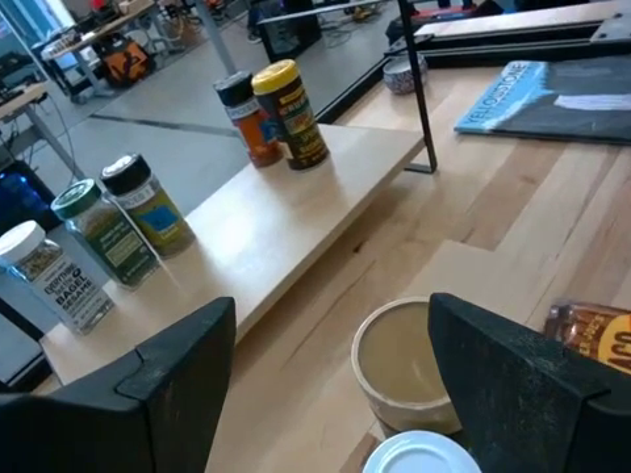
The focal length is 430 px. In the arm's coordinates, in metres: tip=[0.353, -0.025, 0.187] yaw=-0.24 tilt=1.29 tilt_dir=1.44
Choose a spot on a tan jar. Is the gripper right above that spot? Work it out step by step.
Tan jar: pixel (404, 358)
Spot straight below the gripper: below the image
Gap right in the image ≈ 0.014 m
Gap up in the image ≈ 0.050 m
Image right, in the arm's axes = (cos(yaw), sin(yaw)) = (cos(-0.24), sin(-0.24)) = (0.971, -0.238)
Image up, in the arm's axes = (-sin(yaw), cos(yaw)) = (0.238, 0.971)
Move = gap right * image right + gap up * image up = 0.014 * (0.971, -0.238) + 0.050 * (0.238, 0.971) = (0.025, 0.045) m
Target = tip + move = (0.353, -0.025) + (0.025, 0.045) = (0.378, 0.020) m
Length of the move = sqrt(0.025^2 + 0.045^2) = 0.051 m
Lined up (within 0.02 m)? 0.051 >= 0.02, so no
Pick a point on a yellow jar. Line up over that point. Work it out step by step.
Yellow jar: pixel (295, 112)
Spot straight below the gripper: below the image
Gap right in the image ≈ -0.031 m
Gap up in the image ≈ 0.356 m
Image right, in the arm's axes = (cos(yaw), sin(yaw)) = (cos(-0.24), sin(-0.24)) = (0.971, -0.238)
Image up, in the arm's axes = (-sin(yaw), cos(yaw)) = (0.238, 0.971)
Move = gap right * image right + gap up * image up = -0.031 * (0.971, -0.238) + 0.356 * (0.238, 0.971) = (0.055, 0.353) m
Target = tip + move = (0.353, -0.025) + (0.055, 0.353) = (0.408, 0.328) m
Length of the move = sqrt(0.055^2 + 0.353^2) = 0.357 m
Lined up before the move (within 0.02 m)? 0.357 >= 0.02, so no
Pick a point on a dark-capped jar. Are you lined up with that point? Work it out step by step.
Dark-capped jar: pixel (246, 117)
Spot straight below the gripper: below the image
Gap right in the image ≈ -0.090 m
Gap up in the image ≈ 0.396 m
Image right, in the arm's axes = (cos(yaw), sin(yaw)) = (cos(-0.24), sin(-0.24)) = (0.971, -0.238)
Image up, in the arm's axes = (-sin(yaw), cos(yaw)) = (0.238, 0.971)
Move = gap right * image right + gap up * image up = -0.090 * (0.971, -0.238) + 0.396 * (0.238, 0.971) = (0.007, 0.406) m
Target = tip + move = (0.353, -0.025) + (0.007, 0.406) = (0.360, 0.381) m
Length of the move = sqrt(0.007^2 + 0.406^2) = 0.406 m
Lined up (within 0.02 m)? 0.406 >= 0.02, so no
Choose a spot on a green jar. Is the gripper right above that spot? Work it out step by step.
Green jar: pixel (104, 230)
Spot straight below the gripper: below the image
Gap right in the image ≈ -0.222 m
Gap up in the image ≈ 0.244 m
Image right, in the arm's axes = (cos(yaw), sin(yaw)) = (cos(-0.24), sin(-0.24)) = (0.971, -0.238)
Image up, in the arm's axes = (-sin(yaw), cos(yaw)) = (0.238, 0.971)
Move = gap right * image right + gap up * image up = -0.222 * (0.971, -0.238) + 0.244 * (0.238, 0.971) = (-0.157, 0.290) m
Target = tip + move = (0.353, -0.025) + (-0.157, 0.290) = (0.196, 0.265) m
Length of the move = sqrt((-0.157)^2 + 0.290^2) = 0.330 m
Lined up (within 0.02 m)? 0.330 >= 0.02, so no
